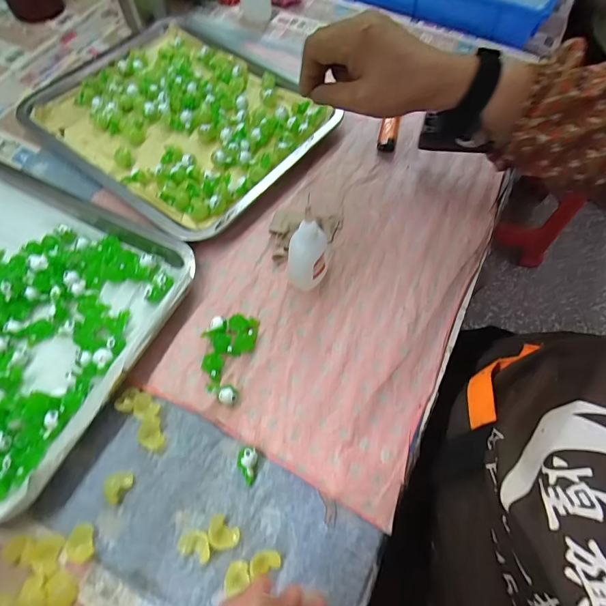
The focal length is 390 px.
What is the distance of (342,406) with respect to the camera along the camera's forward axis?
326 millimetres

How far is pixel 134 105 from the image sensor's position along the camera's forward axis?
468 mm

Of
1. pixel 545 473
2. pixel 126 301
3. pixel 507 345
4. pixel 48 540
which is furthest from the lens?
pixel 507 345

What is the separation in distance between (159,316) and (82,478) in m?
0.14

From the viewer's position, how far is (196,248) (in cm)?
39.0

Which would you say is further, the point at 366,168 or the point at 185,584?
the point at 366,168

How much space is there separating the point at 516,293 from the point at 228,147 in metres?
1.04

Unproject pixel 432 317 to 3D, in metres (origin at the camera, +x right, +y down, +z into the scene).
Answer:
(0.121, 0.014, 0.362)

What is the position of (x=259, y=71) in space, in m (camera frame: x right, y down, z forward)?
(-0.054, -0.287, 0.481)

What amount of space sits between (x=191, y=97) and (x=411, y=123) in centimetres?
26.1

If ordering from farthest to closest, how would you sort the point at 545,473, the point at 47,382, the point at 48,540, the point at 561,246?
the point at 561,246 > the point at 47,382 > the point at 48,540 > the point at 545,473

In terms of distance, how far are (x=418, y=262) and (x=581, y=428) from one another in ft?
0.66

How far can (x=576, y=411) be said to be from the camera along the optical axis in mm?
242

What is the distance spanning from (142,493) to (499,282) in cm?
115.1

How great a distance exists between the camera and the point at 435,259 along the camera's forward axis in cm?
39.2

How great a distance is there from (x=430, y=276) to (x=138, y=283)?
0.28 metres

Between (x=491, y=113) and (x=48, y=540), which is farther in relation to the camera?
(x=491, y=113)

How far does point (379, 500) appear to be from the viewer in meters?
0.29

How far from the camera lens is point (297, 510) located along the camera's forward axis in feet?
0.94

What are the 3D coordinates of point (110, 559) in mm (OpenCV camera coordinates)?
(-135, 180, 272)

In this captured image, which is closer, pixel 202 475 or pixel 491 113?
pixel 202 475

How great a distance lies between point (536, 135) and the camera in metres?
0.32

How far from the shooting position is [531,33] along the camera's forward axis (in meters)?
0.58
